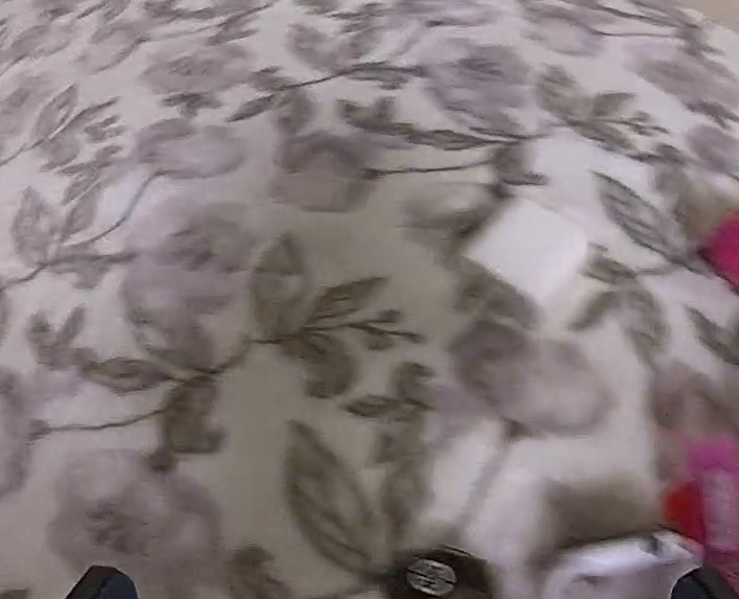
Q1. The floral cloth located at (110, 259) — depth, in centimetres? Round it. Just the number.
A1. 29

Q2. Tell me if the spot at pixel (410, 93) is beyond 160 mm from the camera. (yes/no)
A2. Yes.

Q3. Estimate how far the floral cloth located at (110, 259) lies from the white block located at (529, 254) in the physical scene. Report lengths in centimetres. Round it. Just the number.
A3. 19

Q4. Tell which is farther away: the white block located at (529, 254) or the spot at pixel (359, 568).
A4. white block located at (529, 254)

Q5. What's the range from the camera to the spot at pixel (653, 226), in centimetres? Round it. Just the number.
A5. 29

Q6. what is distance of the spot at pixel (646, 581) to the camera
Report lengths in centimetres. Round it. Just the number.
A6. 20

